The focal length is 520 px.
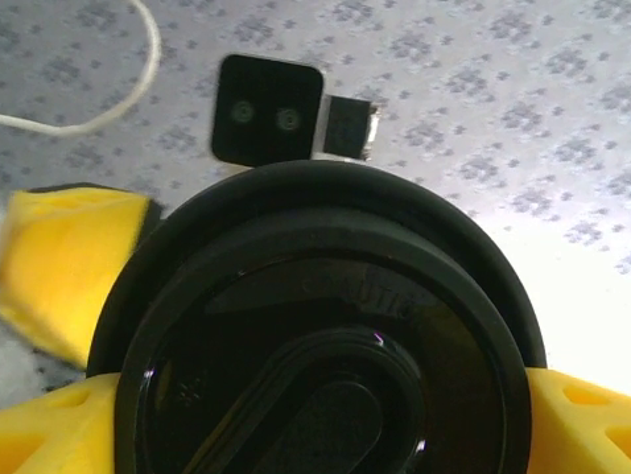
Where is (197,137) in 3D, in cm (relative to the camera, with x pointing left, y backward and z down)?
(15.7, -68.2, -13.2)

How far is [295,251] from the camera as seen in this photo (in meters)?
0.08

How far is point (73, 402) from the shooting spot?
83 mm

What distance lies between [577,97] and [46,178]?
71.9 centimetres

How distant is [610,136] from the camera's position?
2.241 ft

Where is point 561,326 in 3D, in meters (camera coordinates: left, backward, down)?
(-0.353, -0.747, 0.128)

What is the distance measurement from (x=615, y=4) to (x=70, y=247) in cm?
74.0

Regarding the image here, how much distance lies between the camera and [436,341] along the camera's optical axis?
8.7 cm

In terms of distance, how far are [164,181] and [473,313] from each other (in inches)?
25.95

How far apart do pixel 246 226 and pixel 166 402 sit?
1.23 inches

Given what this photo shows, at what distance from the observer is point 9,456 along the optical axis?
73mm

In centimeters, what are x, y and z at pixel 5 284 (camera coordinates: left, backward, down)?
(7.2, -12.0, 1.1)

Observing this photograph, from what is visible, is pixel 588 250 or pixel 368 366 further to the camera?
pixel 588 250

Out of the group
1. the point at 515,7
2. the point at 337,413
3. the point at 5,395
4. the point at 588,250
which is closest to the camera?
the point at 337,413

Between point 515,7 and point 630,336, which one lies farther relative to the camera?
point 630,336

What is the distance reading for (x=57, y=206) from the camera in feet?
0.46

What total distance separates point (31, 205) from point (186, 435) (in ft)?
0.27

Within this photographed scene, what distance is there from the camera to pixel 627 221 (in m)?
0.71

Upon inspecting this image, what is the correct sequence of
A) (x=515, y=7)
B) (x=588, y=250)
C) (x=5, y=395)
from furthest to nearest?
(x=588, y=250) → (x=515, y=7) → (x=5, y=395)

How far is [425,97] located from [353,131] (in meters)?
0.52

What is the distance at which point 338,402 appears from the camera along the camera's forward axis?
0.08 m

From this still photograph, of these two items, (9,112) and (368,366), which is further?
(9,112)

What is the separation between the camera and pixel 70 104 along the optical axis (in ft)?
2.20
